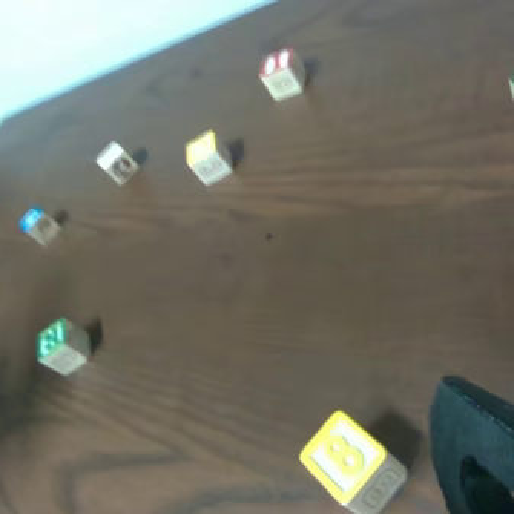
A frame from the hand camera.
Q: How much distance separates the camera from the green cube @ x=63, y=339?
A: It's roughly 394 mm from the lens.
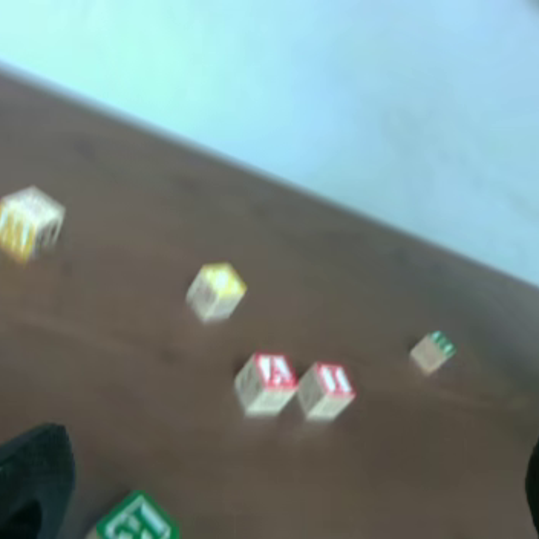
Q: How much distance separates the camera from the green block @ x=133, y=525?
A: It's roughly 222 mm from the lens.
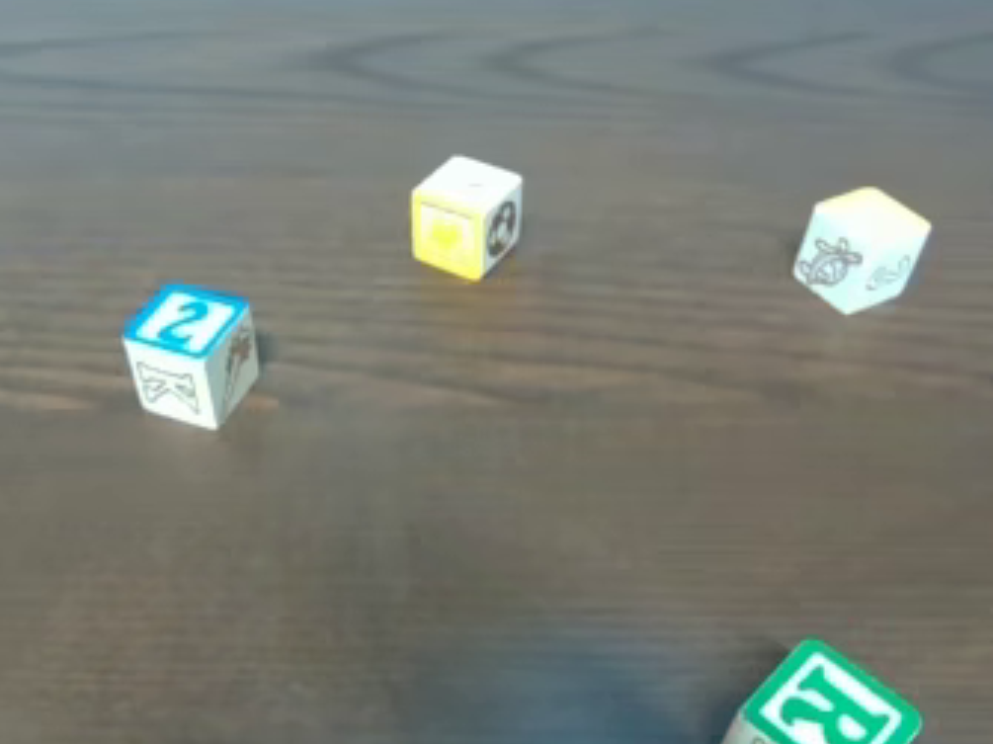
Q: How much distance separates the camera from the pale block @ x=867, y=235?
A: It's roughly 330 mm from the lens.
